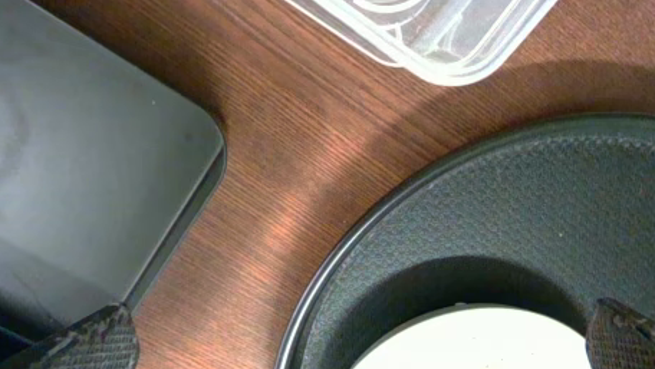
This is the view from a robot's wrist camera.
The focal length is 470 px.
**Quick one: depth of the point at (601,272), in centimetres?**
Around 27.3 cm.

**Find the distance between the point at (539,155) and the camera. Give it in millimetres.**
I'd estimate 252 mm.

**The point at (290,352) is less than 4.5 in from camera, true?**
nope

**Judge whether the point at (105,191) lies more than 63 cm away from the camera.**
nope

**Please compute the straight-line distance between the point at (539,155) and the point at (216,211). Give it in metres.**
0.183 m

